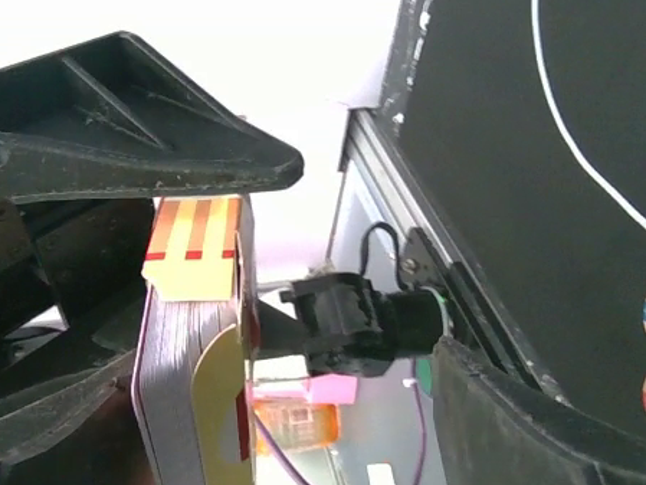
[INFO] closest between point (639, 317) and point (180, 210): Point (180, 210).
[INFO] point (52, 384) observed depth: 18.3 cm.
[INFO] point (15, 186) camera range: 14.4 cm.
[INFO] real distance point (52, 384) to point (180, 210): 8.7 cm.
